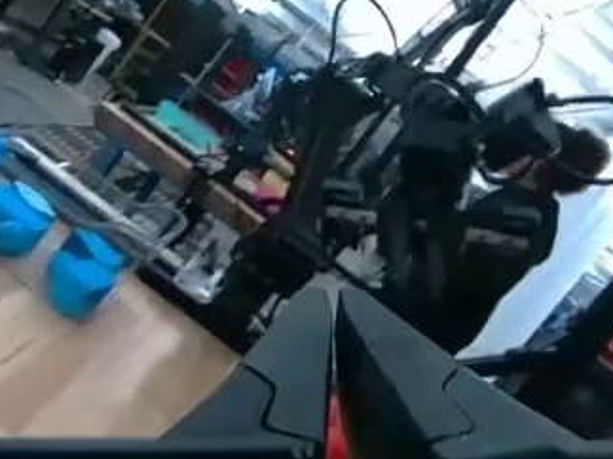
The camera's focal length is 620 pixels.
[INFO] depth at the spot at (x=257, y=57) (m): 4.93
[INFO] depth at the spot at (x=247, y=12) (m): 4.89
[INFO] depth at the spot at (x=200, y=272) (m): 0.85
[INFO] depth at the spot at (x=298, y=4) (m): 4.91
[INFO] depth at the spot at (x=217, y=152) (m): 2.08
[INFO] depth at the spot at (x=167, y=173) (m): 1.75
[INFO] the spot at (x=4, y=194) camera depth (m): 0.57
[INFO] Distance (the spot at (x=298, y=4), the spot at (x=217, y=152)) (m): 3.24
